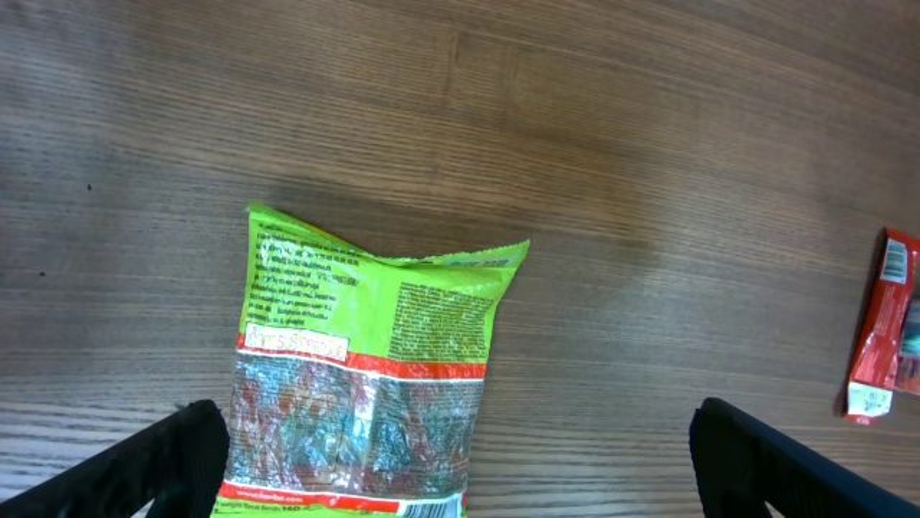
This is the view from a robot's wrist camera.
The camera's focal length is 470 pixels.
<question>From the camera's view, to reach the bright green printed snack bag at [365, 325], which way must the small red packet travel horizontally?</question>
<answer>left</answer>
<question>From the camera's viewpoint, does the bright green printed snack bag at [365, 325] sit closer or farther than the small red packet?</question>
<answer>closer</answer>
